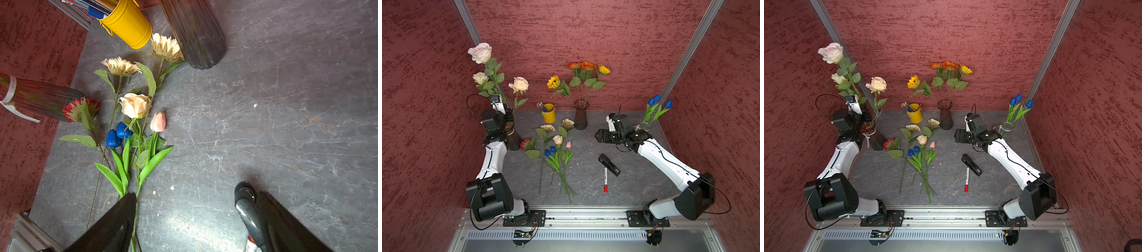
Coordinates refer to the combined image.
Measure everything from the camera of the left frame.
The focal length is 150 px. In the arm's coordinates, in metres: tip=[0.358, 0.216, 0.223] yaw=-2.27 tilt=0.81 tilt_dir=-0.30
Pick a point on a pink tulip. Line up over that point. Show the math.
Pink tulip: pixel (158, 121)
Going straight down, the gripper lands at: (237, 175)
Gap right in the image ≈ -0.164 m
Gap up in the image ≈ 0.106 m
Image right, in the arm's axes = (cos(yaw), sin(yaw)) = (cos(-2.27), sin(-2.27)) = (-0.644, -0.765)
Image up, in the arm's axes = (-sin(yaw), cos(yaw)) = (0.765, -0.644)
Move = gap right × image right + gap up × image up = -0.164 × (-0.644, -0.765) + 0.106 × (0.765, -0.644) = (0.187, 0.057) m
Target = tip + move = (0.358, 0.216) + (0.187, 0.057) = (0.545, 0.273) m
Distance to move = √(0.187² + 0.057²) = 0.195 m
Lined up before the move (within 0.02 m)? 0.195 ≥ 0.02, so no
